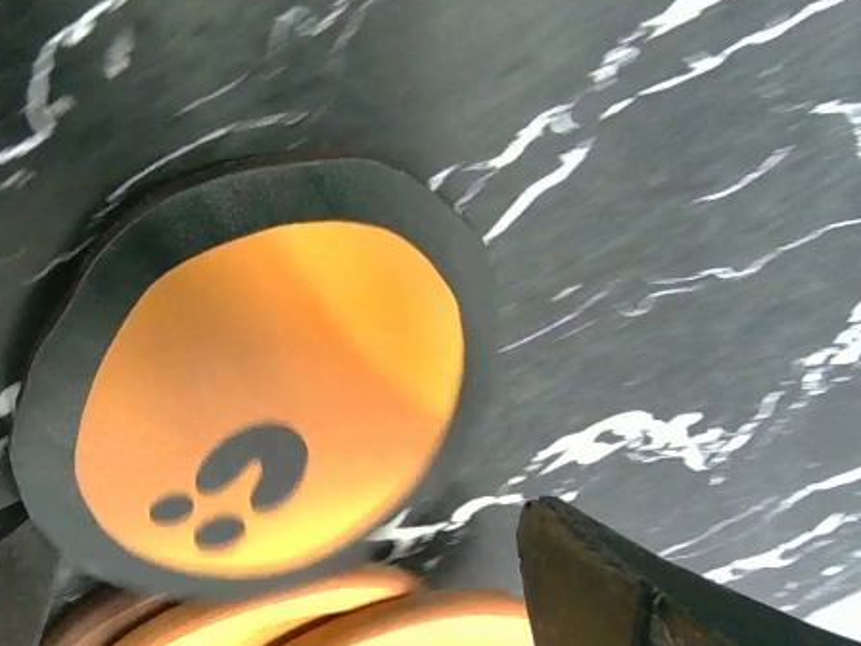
**right or left: gripper position relative to the ringed brown coaster near (112, 610) in the photo?**
right

**Reply with right or left: which side of the ringed brown coaster near (112, 610) is the orange round sticker on in the image?**
right

**In the displayed image, does the orange round sticker lie down or up relative to the ringed brown coaster near (112, 610)?**
up

